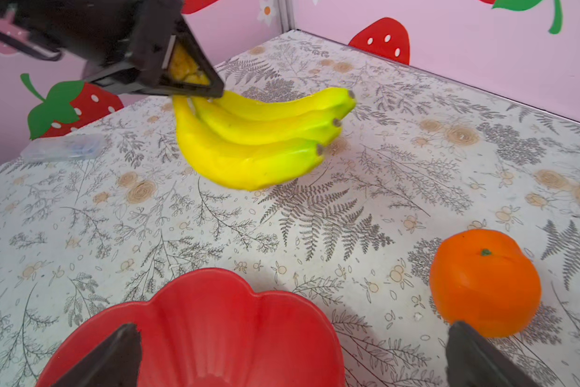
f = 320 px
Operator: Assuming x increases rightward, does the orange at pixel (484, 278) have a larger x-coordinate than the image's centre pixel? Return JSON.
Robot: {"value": "yes"}
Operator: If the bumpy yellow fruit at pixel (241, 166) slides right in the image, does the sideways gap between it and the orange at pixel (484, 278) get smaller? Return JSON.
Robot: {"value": "yes"}
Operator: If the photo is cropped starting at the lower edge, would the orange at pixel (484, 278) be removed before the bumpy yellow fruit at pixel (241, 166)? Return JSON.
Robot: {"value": "yes"}
